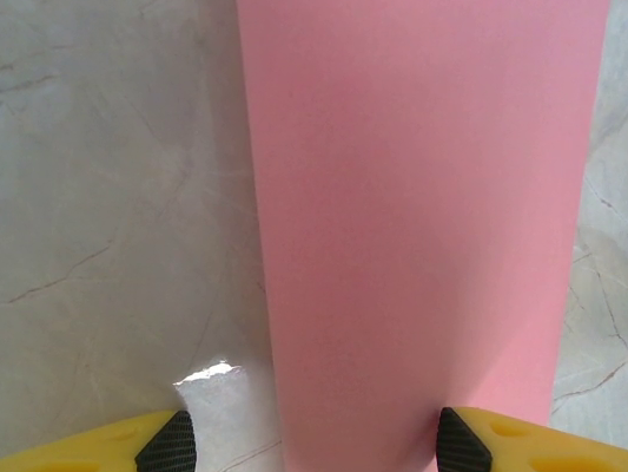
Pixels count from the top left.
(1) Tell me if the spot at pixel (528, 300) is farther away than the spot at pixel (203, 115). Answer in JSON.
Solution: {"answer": true}
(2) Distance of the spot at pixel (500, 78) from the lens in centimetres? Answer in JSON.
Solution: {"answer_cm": 9.4}
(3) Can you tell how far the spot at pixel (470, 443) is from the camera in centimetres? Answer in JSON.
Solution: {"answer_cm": 7.4}
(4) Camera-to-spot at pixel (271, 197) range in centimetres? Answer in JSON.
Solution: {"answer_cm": 8.4}
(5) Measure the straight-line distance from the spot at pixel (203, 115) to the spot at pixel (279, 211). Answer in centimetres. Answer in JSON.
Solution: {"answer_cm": 2.1}
